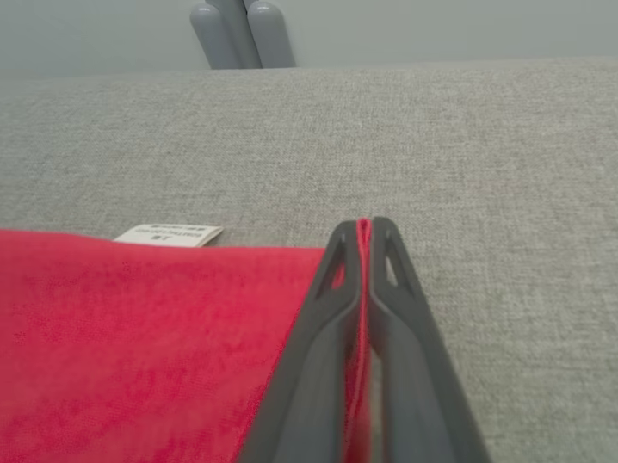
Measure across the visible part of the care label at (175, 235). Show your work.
Real size ≈ 3.2 cm
Edge pixels: (120, 235), (219, 235)
Size in the image = 219 - 120 = 99 px
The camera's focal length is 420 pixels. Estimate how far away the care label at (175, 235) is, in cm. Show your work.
Depth = focal length * real size / size in the image = 420 * 3.2 / 99 = 13.6 cm
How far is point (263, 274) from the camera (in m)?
0.116
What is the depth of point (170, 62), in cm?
54.7
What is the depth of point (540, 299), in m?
0.111
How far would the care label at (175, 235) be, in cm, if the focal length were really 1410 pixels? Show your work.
Depth = focal length * real size / size in the image = 1410 * 3.2 / 99 = 45.6 cm
